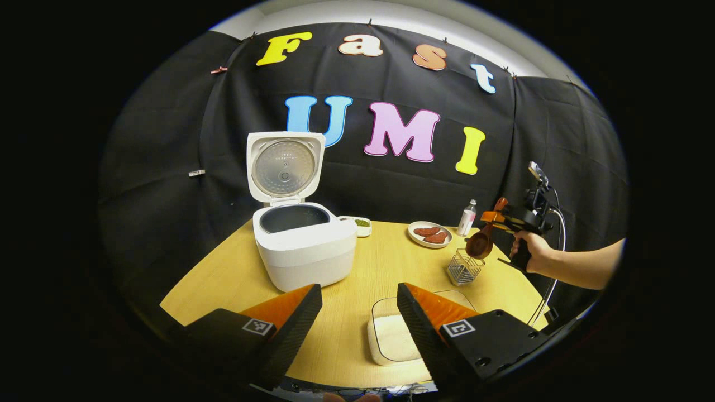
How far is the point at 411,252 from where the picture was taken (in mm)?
604

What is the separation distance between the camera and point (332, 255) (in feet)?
1.169

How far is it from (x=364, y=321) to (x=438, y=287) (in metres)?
0.243

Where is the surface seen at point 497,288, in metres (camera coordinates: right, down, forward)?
(0.450, 0.305, 0.380)

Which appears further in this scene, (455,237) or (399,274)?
(455,237)

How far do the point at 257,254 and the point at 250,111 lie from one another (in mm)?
766

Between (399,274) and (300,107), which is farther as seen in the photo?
(300,107)

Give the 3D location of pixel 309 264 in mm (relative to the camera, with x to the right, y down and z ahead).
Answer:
(-98, 137, 332)

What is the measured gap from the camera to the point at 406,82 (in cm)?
65.3

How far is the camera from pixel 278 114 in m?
0.692

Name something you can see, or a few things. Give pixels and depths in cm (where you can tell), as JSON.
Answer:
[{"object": "wire chopstick holder", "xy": [463, 266]}, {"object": "white rice cooker", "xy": [304, 250], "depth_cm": 31.6}, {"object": "wooden spoon", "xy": [479, 245]}, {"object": "small bottle", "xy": [468, 218], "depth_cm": 69.9}]

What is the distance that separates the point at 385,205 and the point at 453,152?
1.561 feet

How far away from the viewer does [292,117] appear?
705 millimetres

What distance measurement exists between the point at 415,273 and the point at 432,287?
0.079m

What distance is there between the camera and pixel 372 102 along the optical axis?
700 mm

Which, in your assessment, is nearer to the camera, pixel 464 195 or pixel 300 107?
pixel 300 107

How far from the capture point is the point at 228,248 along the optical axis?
48.0 cm

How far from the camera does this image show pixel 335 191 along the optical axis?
33.76 inches
